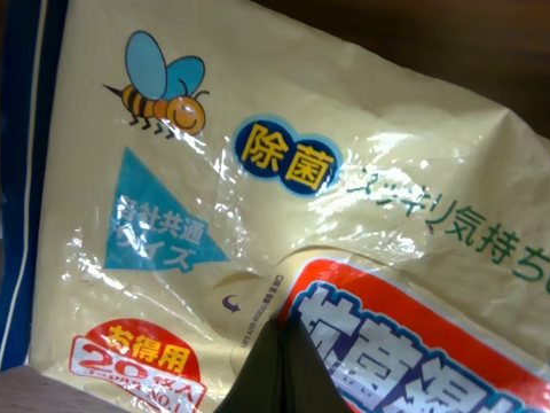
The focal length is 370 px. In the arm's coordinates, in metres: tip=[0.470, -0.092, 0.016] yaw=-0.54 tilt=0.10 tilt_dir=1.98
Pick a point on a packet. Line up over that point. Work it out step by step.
Packet: at (282, 181)
Spot straight below the gripper: (286, 320)
Offset right in the image ≈ -0.002 m
Offset up in the image ≈ 0.038 m
Image right, in the arm's axes = (cos(yaw), sin(yaw)) = (cos(-0.54), sin(-0.54)) = (0.858, -0.514)
Image up, in the arm's axes = (-sin(yaw), cos(yaw)) = (0.514, 0.858)
Move = offset right × image right + offset up × image up = -0.002 × (0.858, -0.514) + 0.038 × (0.514, 0.858) = (0.018, 0.034) m
New position = tip + move = (0.470, -0.092) + (0.018, 0.034) = (0.488, -0.058) m
Length of the move = √(0.018² + 0.034²) = 0.038 m
Lined up before moving (within 0.02 m)? 0.038 ≥ 0.02, so no
